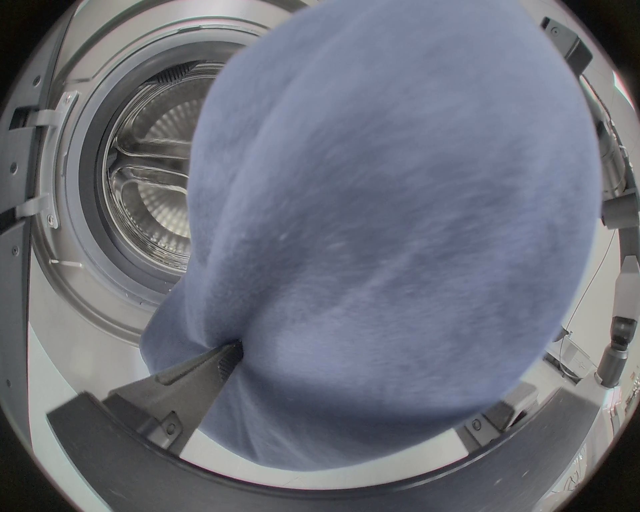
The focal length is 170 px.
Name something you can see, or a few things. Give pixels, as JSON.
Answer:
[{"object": "cloth", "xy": [394, 220]}]

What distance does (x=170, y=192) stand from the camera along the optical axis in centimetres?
31.8

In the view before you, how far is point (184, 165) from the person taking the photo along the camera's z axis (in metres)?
0.306

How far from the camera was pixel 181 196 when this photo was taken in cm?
33.5
